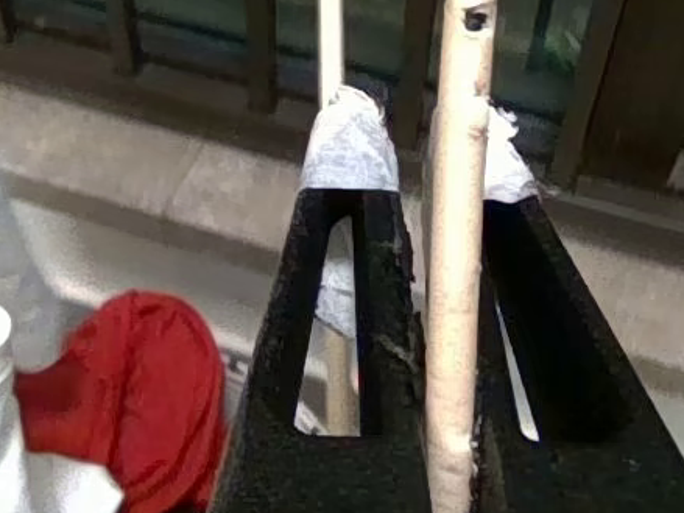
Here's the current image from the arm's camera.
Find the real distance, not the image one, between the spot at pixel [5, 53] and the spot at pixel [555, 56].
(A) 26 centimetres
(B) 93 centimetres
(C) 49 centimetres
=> C
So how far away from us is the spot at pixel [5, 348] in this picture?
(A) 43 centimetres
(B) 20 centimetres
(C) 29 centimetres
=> A
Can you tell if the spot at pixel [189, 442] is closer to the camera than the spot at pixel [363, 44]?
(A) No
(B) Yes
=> B
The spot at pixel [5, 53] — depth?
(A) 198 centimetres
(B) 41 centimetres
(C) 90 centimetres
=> C
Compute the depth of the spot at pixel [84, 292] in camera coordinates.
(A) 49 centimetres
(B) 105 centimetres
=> B
